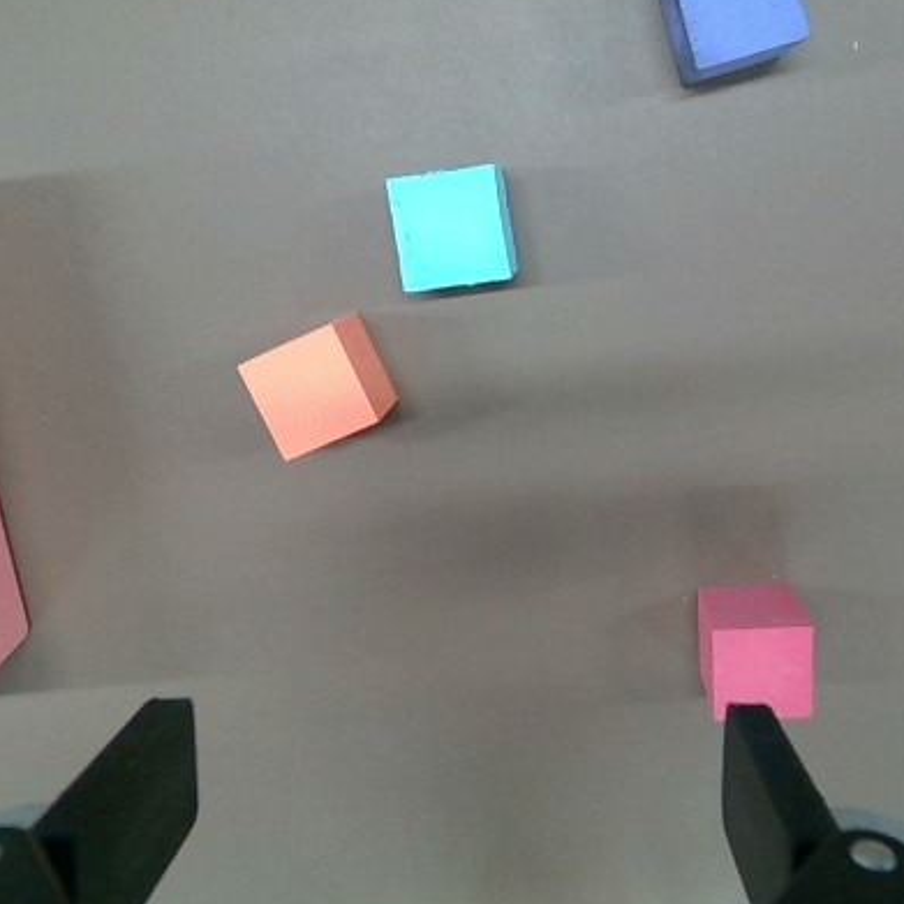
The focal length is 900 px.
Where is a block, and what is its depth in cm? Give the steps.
Position in the image: (320, 387)
Opposite edges: (262, 415), (379, 361)
Span in pixels = sqrt((379 - 262)^2 + (415 - 361)^2) = 129 px
Physical span: about 7.5 cm
Depth = focal length * physical span / span in pixels = 900 * 7.5 / 129 = 52.3 cm
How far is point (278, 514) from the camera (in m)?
0.573
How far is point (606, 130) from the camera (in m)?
0.515
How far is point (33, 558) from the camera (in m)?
0.586
